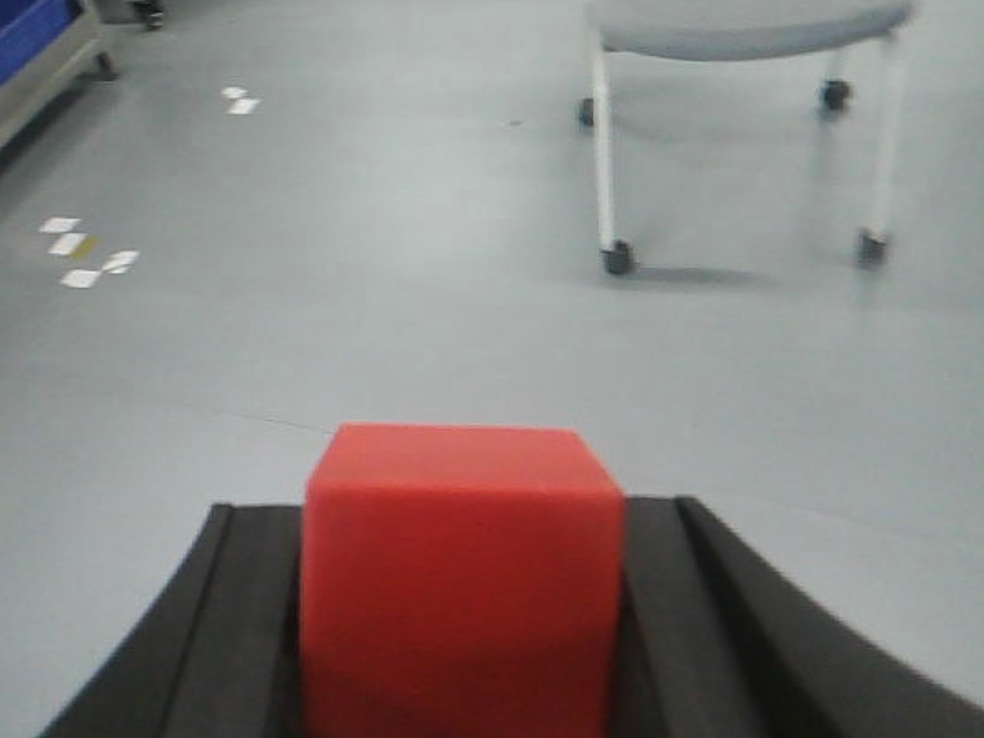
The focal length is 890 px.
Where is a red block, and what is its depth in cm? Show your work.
Pixel: (462, 547)
Edge pixels: (302, 604), (617, 604)
Size in the image = 617 - 302 = 315 px
True size ≈ 3.4 cm
Distance from the camera = focal length * true size / size in the image = 890 * 3.4 / 315 = 9.6 cm
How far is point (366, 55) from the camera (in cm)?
221.3
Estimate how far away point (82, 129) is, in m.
2.148
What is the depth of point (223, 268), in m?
1.713
